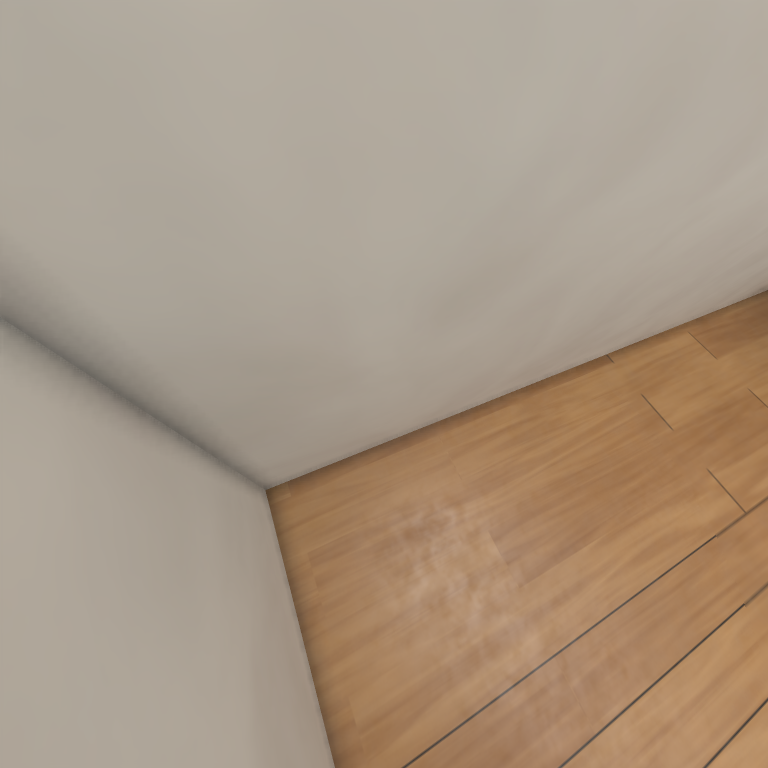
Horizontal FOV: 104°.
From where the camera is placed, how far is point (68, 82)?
122 mm

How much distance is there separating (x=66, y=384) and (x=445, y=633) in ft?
2.678

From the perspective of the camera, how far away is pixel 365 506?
784 mm

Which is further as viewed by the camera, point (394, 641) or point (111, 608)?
point (394, 641)

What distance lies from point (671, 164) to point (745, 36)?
4.15 inches

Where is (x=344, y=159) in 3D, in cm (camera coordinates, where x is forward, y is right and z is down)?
(18.8, -2.5, -14.1)

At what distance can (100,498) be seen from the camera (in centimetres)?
21.5

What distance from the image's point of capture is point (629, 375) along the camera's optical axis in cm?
108.7

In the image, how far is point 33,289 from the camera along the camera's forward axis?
17.8 cm

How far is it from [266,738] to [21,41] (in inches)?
22.64

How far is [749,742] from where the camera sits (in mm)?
644

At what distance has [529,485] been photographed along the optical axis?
0.857m

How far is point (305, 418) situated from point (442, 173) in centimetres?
39.0

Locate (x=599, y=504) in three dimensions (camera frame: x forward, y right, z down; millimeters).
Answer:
(852, 615, 344)

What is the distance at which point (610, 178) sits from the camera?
0.304 metres

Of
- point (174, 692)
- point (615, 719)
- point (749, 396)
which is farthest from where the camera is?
point (749, 396)

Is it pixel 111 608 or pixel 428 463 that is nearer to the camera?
pixel 111 608

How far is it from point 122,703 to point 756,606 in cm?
132.3

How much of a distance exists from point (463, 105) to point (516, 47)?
3.7 centimetres

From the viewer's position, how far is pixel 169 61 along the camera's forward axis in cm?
12.7

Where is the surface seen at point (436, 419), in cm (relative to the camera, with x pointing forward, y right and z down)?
(89.1, 15.7, 10.6)

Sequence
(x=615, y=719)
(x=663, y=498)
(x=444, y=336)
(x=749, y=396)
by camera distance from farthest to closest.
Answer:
(x=749, y=396), (x=663, y=498), (x=615, y=719), (x=444, y=336)

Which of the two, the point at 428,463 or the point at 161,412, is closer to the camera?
the point at 161,412
